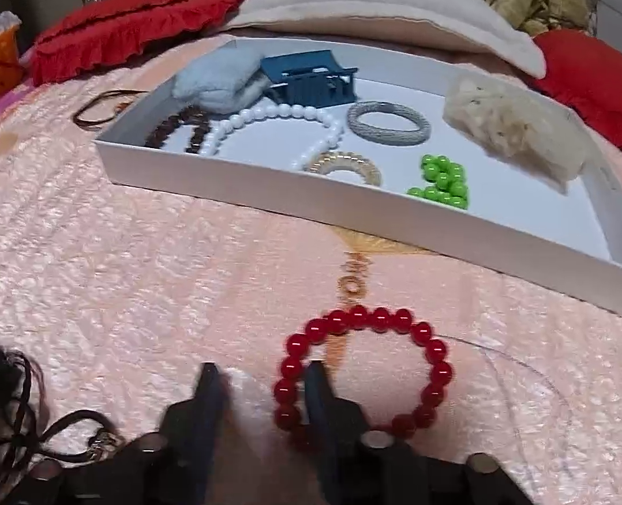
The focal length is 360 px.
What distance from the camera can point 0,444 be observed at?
0.089 meters

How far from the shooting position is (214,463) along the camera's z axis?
10.1 centimetres

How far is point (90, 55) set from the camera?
1.102 ft

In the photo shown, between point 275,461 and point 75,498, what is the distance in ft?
0.224

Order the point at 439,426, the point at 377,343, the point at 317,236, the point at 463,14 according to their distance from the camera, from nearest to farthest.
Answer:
the point at 439,426 < the point at 377,343 < the point at 317,236 < the point at 463,14

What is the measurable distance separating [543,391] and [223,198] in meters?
0.182

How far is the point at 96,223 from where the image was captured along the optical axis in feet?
0.576

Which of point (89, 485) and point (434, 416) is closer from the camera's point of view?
point (89, 485)

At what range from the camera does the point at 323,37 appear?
0.410m

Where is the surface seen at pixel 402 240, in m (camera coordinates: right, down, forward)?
(0.044, -0.006, 0.167)

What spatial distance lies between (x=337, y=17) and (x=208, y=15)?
156 millimetres

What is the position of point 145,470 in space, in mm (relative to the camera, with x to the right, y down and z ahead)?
(-34, 46, 59)

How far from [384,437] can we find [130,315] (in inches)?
4.54

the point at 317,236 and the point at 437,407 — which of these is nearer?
the point at 437,407

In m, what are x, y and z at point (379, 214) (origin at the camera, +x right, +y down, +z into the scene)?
(0.031, -0.017, 0.159)

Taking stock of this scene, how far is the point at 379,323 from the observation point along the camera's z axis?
13.7 centimetres

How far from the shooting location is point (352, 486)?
6.5cm

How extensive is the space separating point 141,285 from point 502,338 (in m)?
0.164

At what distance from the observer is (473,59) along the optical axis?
37.4 centimetres

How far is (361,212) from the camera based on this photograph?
0.162 meters

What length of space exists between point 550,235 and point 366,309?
0.440 feet

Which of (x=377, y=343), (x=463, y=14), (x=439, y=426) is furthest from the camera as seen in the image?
(x=463, y=14)

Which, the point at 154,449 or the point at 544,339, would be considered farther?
the point at 544,339
